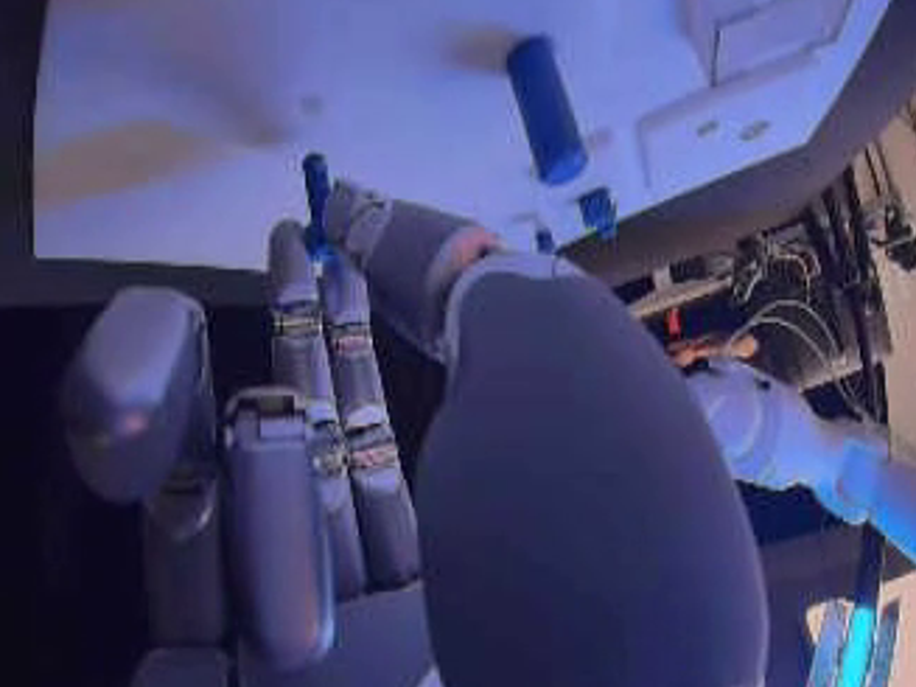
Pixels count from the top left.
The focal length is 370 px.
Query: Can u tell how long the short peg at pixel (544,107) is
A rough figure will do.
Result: about 43 mm
